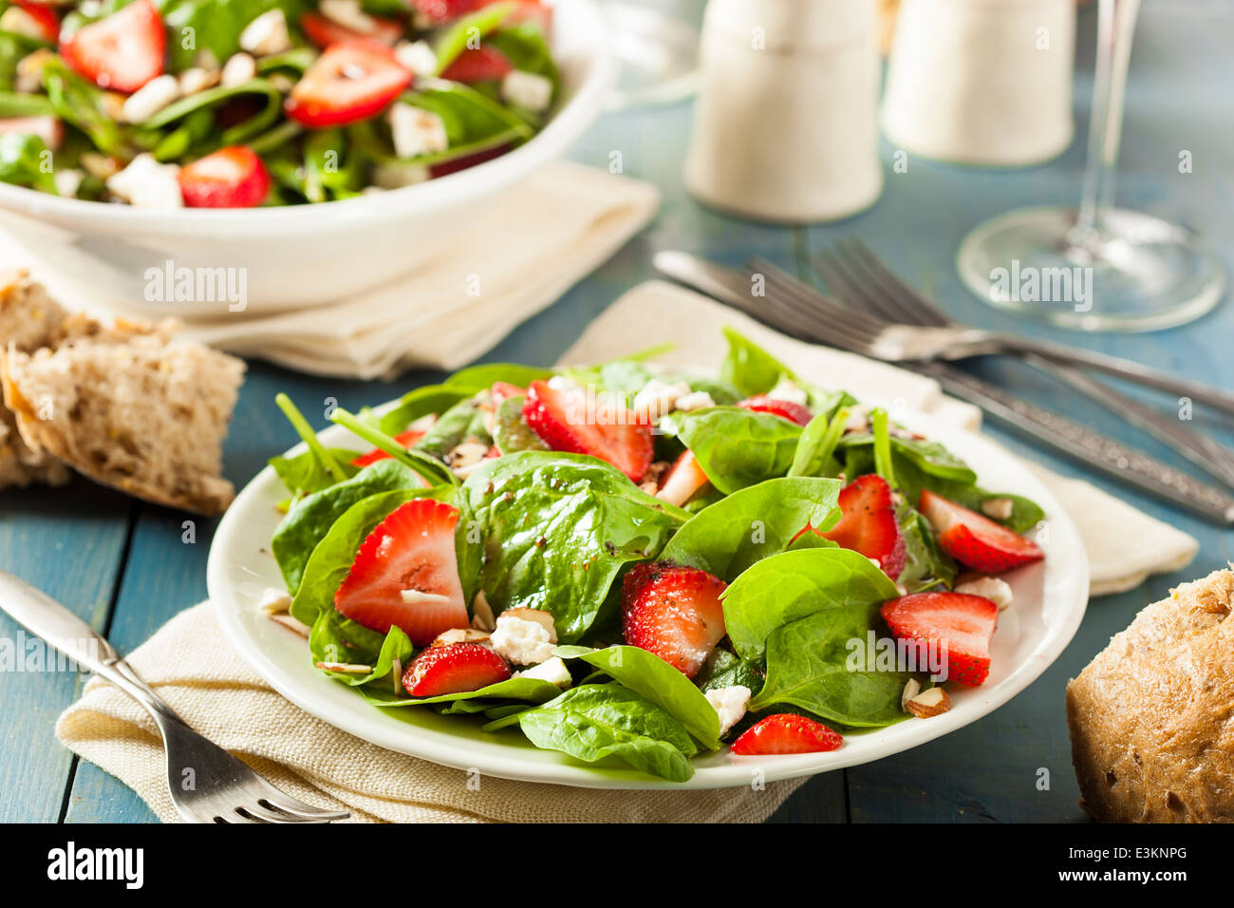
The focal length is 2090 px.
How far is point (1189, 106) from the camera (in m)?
0.883
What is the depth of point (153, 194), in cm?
63.3
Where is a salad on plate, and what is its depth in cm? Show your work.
Pixel: (645, 558)
Opposite edges: (275, 540), (1040, 558)
Size in the image = √((1040 - 275)² + (558 - 540)²) = 765 px
True size ≈ 17.9 cm
Depth = focal length × true size / size in the image = 2090 × 17.9 / 765 = 48.9 cm
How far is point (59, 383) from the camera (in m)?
0.577
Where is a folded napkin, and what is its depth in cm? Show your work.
Pixel: (505, 801)
Opposite edges: (116, 775), (1075, 481)
Size in the image = √((1075 - 116)² + (775 - 481)²) = 1003 px
True size ≈ 24.5 cm
Depth = focal length × true size / size in the image = 2090 × 24.5 / 1003 = 51.1 cm
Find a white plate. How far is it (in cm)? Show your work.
Pixel: (719, 769)
Opposite edges: (245, 658), (1077, 621)
Size in the image = √((1077 - 245)² + (658 - 621)²) = 833 px
True size ≈ 19.3 cm
Depth = focal length × true size / size in the image = 2090 × 19.3 / 833 = 48.4 cm
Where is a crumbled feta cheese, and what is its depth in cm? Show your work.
Pixel: (147, 183)
Opposite edges: (109, 177), (179, 189)
Size in the image = √((179 - 109)² + (189 - 177)²) = 71 px
True size ≈ 2.2 cm
Depth = focal length × true size / size in the image = 2090 × 2.2 / 71 = 64.8 cm
